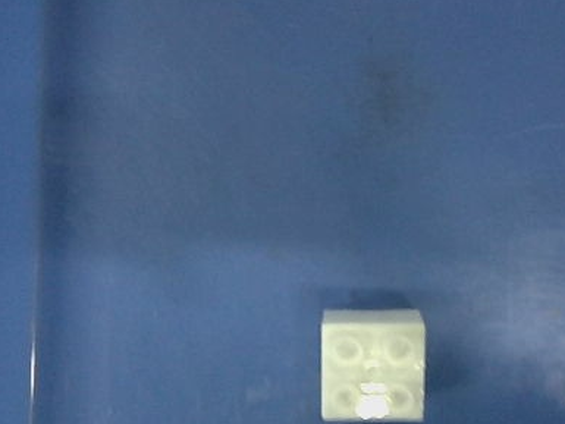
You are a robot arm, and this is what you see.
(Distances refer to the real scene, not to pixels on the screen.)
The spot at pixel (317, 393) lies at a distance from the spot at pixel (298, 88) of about 11 cm.
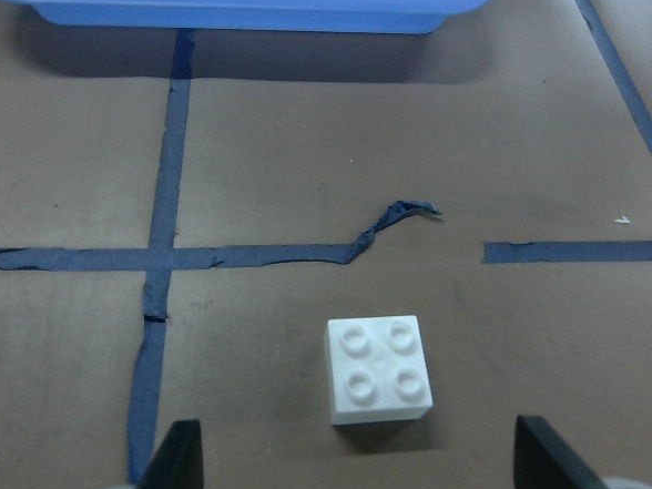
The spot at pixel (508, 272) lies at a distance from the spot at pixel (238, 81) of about 16 cm.
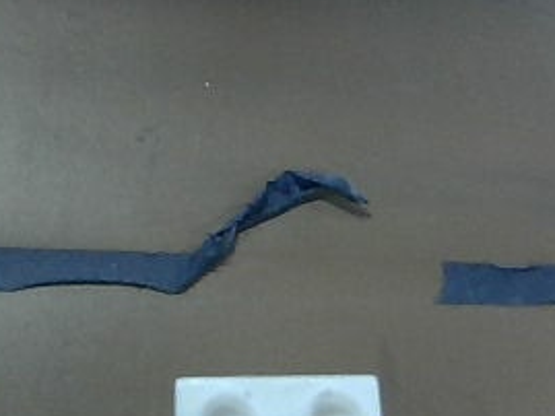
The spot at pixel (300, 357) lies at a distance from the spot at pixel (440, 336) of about 3 cm.
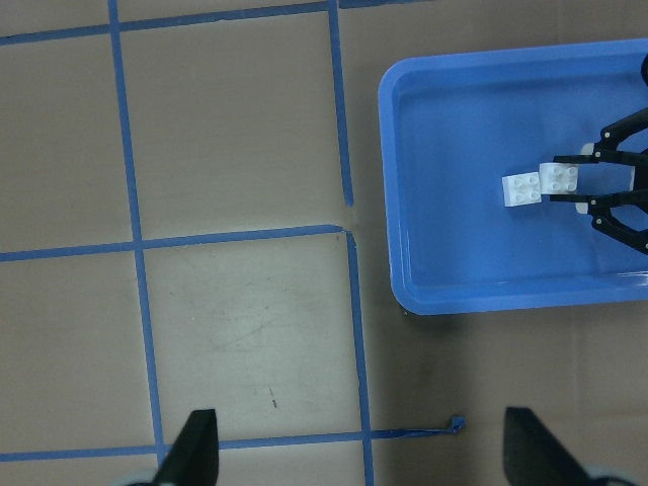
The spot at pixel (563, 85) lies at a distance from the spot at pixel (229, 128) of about 37 cm.
